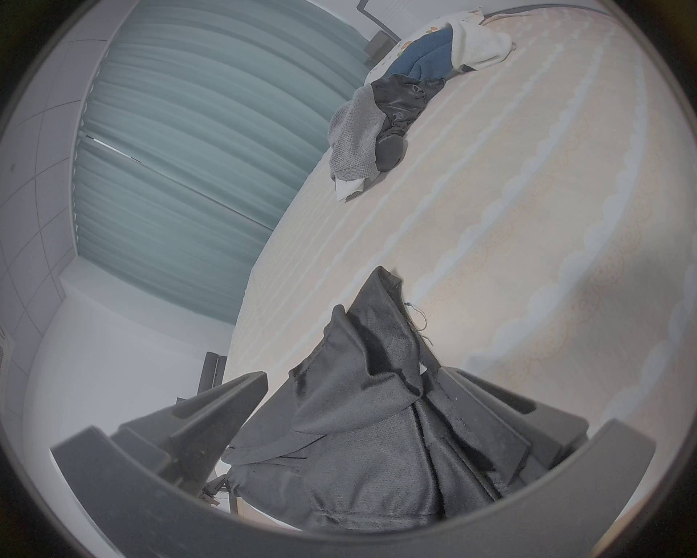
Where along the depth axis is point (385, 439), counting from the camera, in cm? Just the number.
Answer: 11.2
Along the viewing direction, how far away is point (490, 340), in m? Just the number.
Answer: 0.097
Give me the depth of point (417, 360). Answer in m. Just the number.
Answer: 0.127
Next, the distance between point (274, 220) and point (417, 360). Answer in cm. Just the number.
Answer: 168.3
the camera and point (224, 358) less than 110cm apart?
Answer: nope
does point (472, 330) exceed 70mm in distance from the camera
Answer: yep
